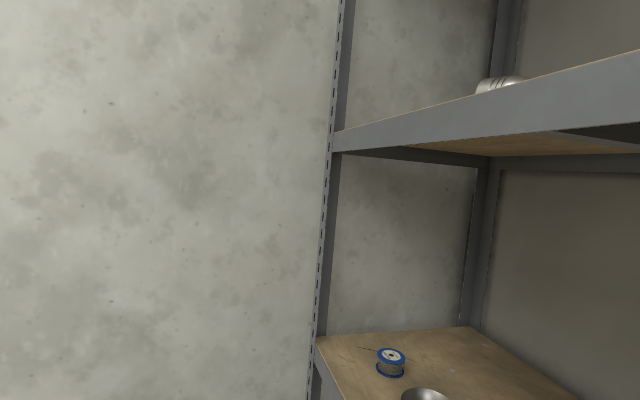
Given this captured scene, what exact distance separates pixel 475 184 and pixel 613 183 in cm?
33.1

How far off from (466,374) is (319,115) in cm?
63.3

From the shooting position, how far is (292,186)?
2.502 ft

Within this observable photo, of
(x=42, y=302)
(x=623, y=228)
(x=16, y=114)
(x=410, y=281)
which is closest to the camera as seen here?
(x=623, y=228)

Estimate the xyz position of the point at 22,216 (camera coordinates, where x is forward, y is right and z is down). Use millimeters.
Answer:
(620, -567, 31)

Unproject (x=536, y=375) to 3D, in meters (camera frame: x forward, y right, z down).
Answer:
(0.673, 0.448, 0.363)

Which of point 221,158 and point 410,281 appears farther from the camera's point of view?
point 410,281

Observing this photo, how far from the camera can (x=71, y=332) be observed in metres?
0.67

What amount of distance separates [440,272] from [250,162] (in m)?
0.60

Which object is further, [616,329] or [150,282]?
[150,282]

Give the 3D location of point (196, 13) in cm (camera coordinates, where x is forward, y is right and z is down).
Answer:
(66.7, -25.3, -38.2)

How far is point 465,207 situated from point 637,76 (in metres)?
0.77

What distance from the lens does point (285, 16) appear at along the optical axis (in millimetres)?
717

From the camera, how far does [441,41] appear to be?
0.83 meters

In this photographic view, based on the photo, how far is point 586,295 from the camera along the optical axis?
61.5cm

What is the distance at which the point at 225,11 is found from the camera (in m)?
0.68

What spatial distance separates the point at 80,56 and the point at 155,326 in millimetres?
564

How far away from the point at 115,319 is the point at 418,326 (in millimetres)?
746

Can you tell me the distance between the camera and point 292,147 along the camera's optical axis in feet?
2.47

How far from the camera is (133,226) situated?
67.6 cm

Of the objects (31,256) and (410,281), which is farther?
(410,281)

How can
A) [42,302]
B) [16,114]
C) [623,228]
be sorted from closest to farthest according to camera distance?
[623,228], [16,114], [42,302]

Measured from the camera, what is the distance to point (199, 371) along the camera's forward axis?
2.453 ft
